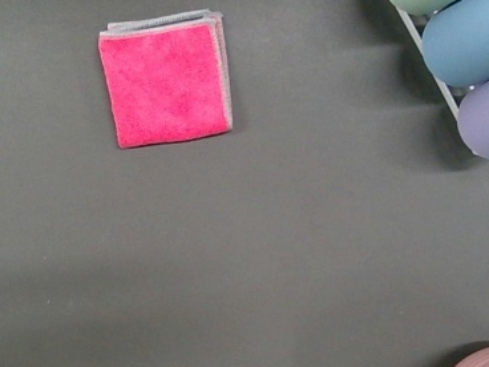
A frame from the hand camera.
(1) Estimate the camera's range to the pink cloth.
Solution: ~514 millimetres
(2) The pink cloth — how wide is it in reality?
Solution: ~121 millimetres
